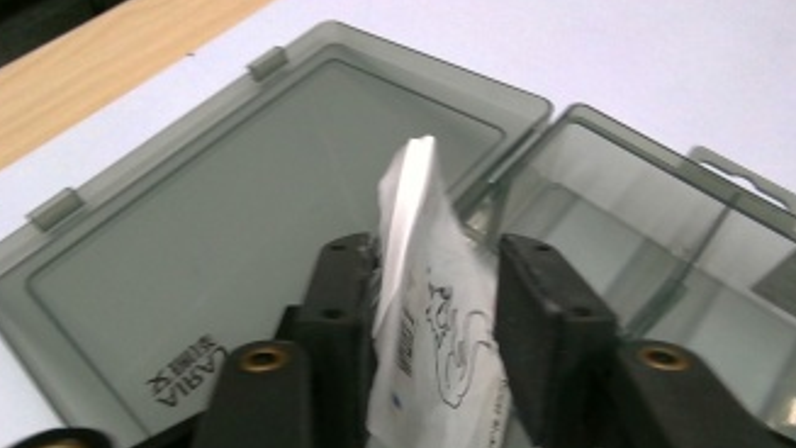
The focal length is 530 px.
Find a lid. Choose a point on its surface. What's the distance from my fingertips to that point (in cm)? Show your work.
Where the fingertips would meet: at (448, 289), depth ≈ 11.2 cm
Lid: at (149, 273), depth ≈ 20.2 cm
Ahead = object depth − fingertip depth = 20.2 − 11.2 = 9.0 cm
Right of the fingertips ≈ -10.7 cm
Down from the fingertips ≈ -0.4 cm
Distance = √(ahead² + right² + down²) = √(9.0² + (-10.7)² + (-0.4)²) = 14.0 cm
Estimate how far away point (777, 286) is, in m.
0.19
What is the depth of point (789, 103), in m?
0.25
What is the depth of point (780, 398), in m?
0.18
